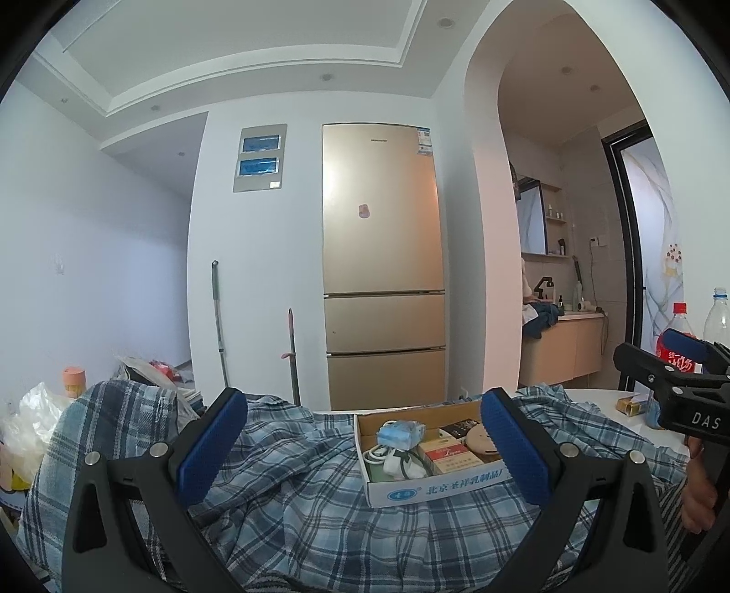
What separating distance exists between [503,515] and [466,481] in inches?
2.46

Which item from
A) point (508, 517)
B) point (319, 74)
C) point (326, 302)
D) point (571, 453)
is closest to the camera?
point (571, 453)

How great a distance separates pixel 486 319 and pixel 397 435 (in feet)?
3.790

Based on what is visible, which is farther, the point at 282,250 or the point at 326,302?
the point at 282,250

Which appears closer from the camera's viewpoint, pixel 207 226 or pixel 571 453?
pixel 571 453

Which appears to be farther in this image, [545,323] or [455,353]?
[455,353]

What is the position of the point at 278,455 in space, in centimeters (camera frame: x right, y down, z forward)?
(-11.5, 19.6, 32.5)

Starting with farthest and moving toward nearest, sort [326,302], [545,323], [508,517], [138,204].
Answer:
1. [138,204]
2. [545,323]
3. [326,302]
4. [508,517]

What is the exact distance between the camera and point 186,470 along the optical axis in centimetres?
6.1

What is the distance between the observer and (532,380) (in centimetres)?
139.0

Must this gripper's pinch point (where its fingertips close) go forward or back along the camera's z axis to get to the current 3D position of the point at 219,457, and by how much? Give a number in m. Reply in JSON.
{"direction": "back", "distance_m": 0.050}

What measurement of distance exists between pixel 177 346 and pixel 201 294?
2116 millimetres

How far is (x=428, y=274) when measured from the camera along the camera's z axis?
3.927 feet

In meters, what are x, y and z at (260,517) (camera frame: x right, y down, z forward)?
(-0.107, 0.215, 0.214)

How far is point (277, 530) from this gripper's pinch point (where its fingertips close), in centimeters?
21.9

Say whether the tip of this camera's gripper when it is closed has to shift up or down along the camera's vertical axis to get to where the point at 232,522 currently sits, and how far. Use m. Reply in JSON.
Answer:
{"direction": "down", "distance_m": 0.174}

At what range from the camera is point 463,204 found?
1.471m

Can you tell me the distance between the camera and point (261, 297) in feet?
5.329

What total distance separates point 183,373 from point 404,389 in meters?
3.079

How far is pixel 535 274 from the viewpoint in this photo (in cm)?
177.8

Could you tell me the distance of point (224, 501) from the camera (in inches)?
8.42

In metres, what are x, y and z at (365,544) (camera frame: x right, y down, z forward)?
(0.000, 0.214, 0.187)

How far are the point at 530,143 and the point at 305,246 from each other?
6.652ft

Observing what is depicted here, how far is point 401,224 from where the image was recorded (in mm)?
1176

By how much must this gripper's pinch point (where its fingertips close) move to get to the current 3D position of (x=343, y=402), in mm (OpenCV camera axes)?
(-94, 378, 1051)

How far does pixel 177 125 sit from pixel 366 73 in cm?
160.7

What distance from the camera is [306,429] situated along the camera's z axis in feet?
1.476
